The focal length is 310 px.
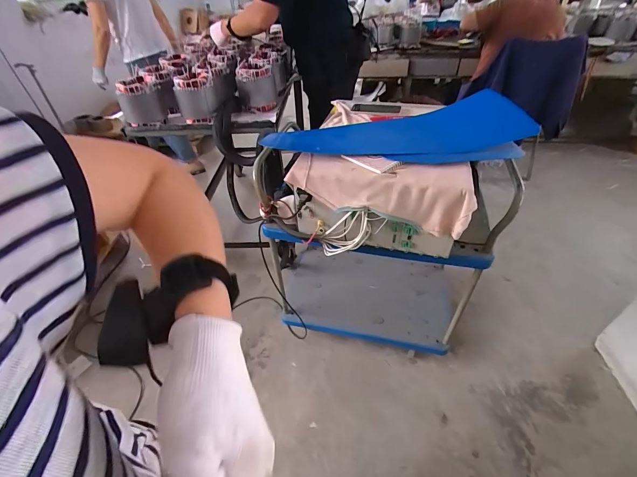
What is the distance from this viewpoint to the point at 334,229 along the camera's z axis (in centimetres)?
87.1

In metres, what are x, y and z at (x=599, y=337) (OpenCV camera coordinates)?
(1.207, 0.425, 1.340)

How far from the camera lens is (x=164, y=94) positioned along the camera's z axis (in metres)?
1.25

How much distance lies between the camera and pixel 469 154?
789mm

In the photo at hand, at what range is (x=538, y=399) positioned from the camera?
1208mm

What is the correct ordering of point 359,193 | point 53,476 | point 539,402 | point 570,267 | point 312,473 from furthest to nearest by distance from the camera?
point 570,267, point 539,402, point 312,473, point 359,193, point 53,476

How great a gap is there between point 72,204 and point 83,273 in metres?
0.05

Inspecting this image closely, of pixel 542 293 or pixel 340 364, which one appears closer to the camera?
pixel 340 364

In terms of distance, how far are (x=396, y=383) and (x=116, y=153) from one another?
4.302ft

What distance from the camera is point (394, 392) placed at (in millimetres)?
1269

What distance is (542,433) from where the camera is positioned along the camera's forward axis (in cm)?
116.5

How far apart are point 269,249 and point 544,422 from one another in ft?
4.41

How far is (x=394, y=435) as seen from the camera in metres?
1.18

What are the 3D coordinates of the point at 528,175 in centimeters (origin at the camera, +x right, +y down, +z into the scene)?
(163.9, -49.0, 243.5)

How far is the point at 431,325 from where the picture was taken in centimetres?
128.6

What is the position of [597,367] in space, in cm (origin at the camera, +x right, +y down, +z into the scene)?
(117.6, 54.6, 131.3)

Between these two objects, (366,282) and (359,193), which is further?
(366,282)

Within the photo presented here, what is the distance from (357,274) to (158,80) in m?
1.19

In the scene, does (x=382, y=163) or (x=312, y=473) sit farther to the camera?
(x=312, y=473)

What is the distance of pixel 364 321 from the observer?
1349mm

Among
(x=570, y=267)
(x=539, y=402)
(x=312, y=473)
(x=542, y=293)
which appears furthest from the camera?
(x=570, y=267)

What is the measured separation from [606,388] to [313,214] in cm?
141.7
